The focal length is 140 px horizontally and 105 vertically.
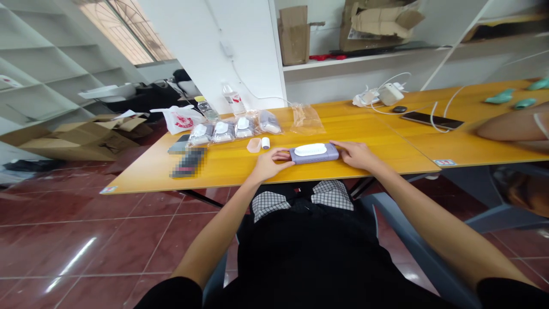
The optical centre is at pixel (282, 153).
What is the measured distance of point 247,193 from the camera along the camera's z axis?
0.340m

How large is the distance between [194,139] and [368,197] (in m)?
0.709

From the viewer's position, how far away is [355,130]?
530mm

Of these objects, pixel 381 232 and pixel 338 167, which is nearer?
pixel 338 167

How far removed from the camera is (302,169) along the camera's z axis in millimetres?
423

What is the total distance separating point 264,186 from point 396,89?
79.0 centimetres

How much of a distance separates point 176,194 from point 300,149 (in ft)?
5.083

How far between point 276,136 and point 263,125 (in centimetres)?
7.6

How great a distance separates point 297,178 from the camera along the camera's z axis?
1.385 ft

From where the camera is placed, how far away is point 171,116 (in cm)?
65.7

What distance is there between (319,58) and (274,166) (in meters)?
0.697

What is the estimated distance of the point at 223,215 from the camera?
0.305 meters

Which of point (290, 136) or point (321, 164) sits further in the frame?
point (290, 136)

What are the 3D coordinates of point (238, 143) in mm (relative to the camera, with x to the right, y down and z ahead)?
(-178, -52, 552)

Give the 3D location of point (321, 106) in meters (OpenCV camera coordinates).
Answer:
(0.206, -0.327, 0.726)

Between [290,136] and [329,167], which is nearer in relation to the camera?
[329,167]

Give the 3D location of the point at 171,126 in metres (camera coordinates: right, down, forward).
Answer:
(-0.539, -0.169, 0.668)

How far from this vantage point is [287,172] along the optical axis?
1.401ft

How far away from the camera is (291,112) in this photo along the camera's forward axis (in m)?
0.719

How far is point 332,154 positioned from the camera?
0.404 metres

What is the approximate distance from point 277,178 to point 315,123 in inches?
12.91
